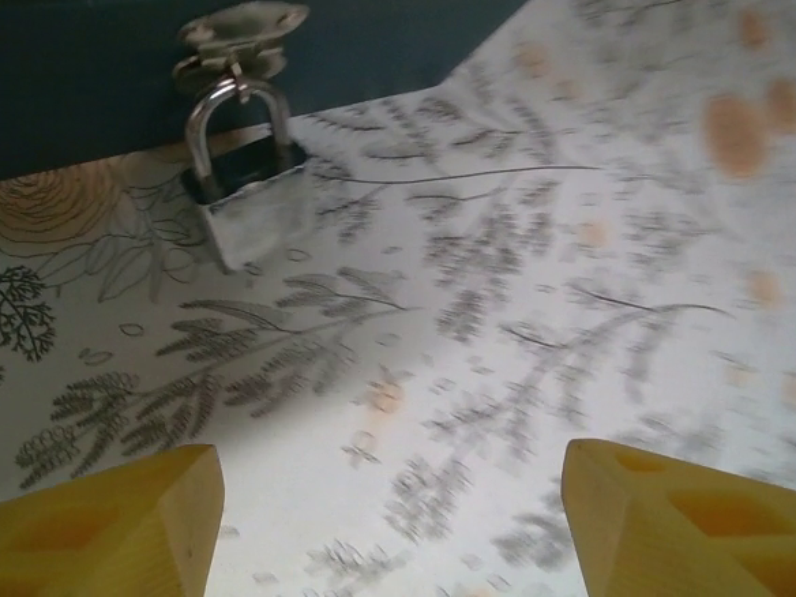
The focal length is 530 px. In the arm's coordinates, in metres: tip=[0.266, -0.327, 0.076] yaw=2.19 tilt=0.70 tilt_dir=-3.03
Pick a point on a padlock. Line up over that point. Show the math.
Padlock: at (248, 217)
Spot straight below the gripper: (312, 423)
Error right in the picture: about -0.021 m
Error up in the picture: about 0.053 m
Picture right, in the arm's axes = (cos(yaw), sin(yaw)) = (cos(2.19), sin(2.19)) = (-0.580, 0.814)
Picture up, in the arm's axes = (-sin(yaw), cos(yaw)) = (-0.814, -0.580)
Move = error right * picture right + error up * picture up = -0.021 * (-0.580, 0.814) + 0.053 * (-0.814, -0.580) = (-0.031, -0.048) m
Target = tip + move = (0.266, -0.327) + (-0.031, -0.048) = (0.235, -0.375) m
Length of the move = sqrt((-0.031)^2 + (-0.048)^2) = 0.057 m
Already lined up (within 0.02 m)? 0.057 >= 0.02, so no
